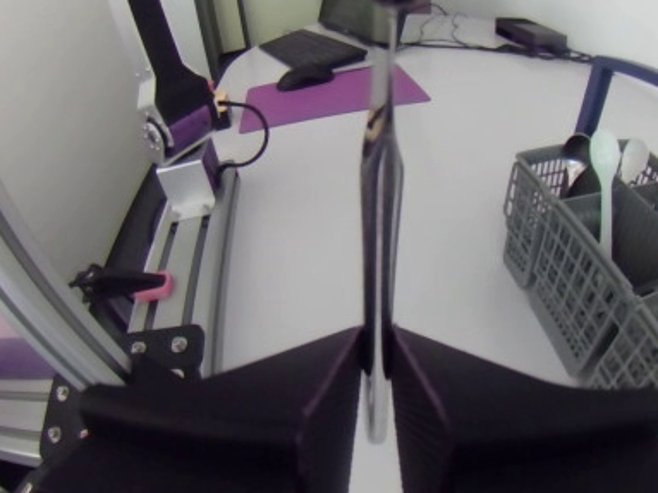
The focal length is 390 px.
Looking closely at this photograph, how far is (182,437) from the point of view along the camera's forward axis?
0.041 metres

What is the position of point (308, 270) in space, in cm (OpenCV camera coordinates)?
(-2.1, 2.4, 39.5)

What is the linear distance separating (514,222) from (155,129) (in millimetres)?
361

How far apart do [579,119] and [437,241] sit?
190 mm

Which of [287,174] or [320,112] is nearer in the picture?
[287,174]

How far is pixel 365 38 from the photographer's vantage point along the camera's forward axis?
0.983 metres

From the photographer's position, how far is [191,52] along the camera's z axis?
98.65 inches

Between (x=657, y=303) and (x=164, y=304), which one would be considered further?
(x=164, y=304)

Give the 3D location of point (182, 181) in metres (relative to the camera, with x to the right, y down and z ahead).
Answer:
(-0.165, -0.071, 0.414)

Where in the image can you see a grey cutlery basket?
(621,270)

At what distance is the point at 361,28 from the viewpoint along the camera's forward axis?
1004 mm

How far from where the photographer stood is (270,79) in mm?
873

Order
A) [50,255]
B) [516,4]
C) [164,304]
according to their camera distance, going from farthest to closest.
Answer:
[50,255], [516,4], [164,304]

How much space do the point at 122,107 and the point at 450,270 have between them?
214.1 centimetres

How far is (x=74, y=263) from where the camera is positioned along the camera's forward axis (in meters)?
1.374

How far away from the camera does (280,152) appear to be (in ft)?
1.923

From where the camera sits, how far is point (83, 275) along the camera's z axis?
327mm

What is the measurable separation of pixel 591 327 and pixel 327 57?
85.7 centimetres
